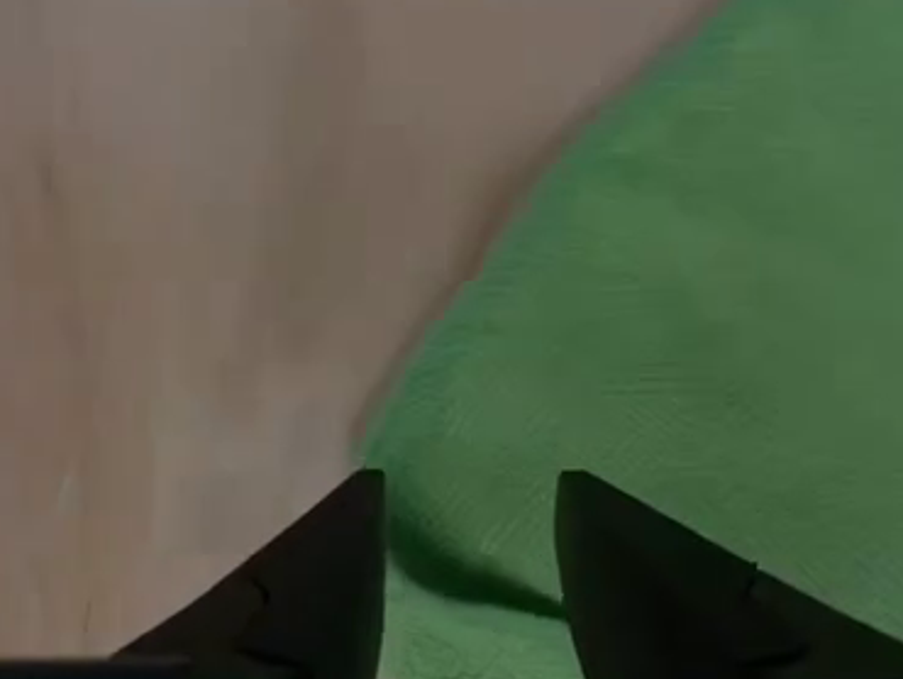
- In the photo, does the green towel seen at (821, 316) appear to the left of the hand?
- No.
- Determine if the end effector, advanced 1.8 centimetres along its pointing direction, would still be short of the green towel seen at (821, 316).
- Yes.
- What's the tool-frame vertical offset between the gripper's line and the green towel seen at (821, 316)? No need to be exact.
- 2 centimetres up.
